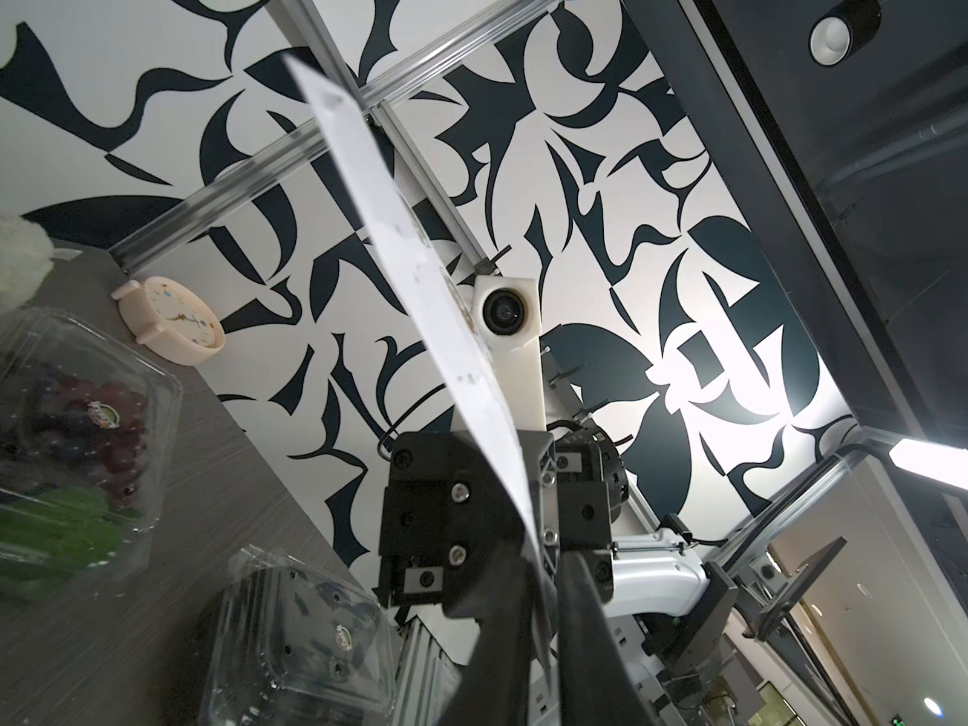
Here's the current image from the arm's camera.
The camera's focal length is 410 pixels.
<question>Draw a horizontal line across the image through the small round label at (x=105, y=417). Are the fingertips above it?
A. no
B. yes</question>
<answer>A.</answer>
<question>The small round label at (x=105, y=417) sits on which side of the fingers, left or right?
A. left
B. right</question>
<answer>A.</answer>
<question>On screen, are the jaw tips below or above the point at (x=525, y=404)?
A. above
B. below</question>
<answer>B.</answer>
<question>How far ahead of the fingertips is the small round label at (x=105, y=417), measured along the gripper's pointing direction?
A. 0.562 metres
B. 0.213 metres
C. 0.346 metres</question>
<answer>B.</answer>
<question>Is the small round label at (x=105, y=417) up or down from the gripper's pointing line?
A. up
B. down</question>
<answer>B.</answer>
